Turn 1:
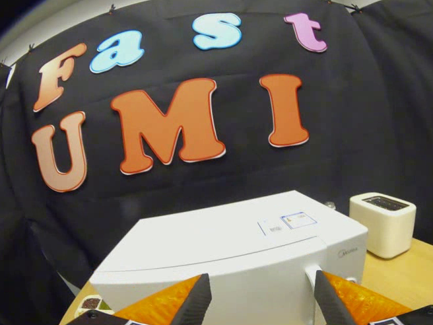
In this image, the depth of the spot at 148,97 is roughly 0.668 m.
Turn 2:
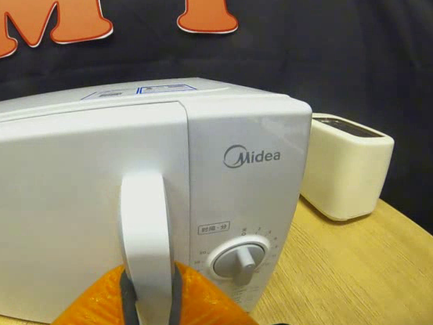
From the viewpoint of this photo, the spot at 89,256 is 0.121 m away.
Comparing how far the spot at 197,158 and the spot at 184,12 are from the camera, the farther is the spot at 184,12.
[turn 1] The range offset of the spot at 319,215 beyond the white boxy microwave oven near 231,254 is 0.054 m.
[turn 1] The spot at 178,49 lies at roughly 0.673 m from the camera.
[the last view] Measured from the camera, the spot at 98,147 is 0.098 m away.
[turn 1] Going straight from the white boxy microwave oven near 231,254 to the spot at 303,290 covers 0.113 m.
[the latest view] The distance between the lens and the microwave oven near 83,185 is 0.102 m.
